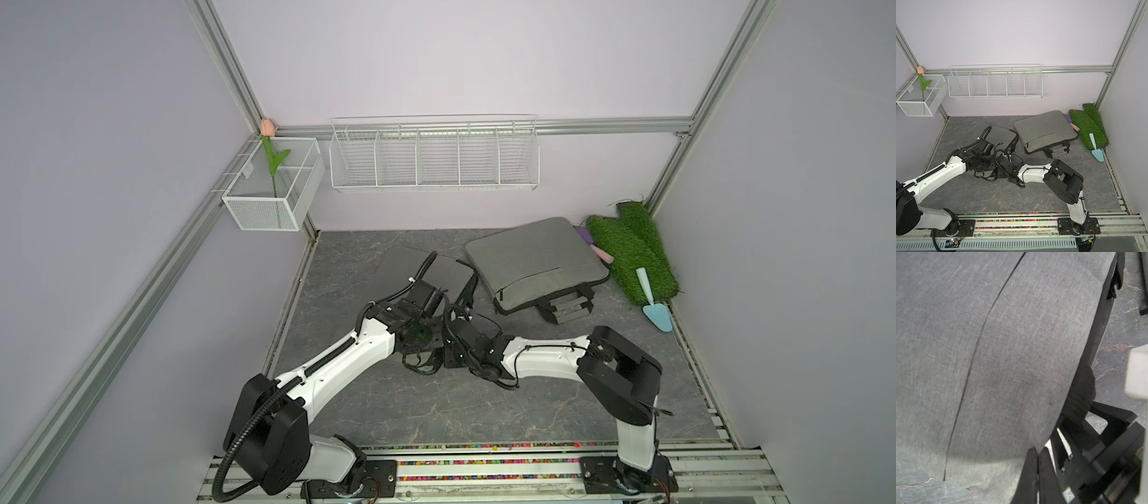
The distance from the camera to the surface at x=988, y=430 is 105 mm.
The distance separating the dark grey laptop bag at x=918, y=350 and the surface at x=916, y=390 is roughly 27 mm.
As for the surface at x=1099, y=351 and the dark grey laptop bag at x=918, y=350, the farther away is the surface at x=1099, y=351.
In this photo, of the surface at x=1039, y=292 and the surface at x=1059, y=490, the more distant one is the surface at x=1039, y=292.
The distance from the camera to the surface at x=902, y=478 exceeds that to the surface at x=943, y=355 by 90 mm.
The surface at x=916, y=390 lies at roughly 107 mm from the camera.
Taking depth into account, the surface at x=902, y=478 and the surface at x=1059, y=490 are 220 mm apart.
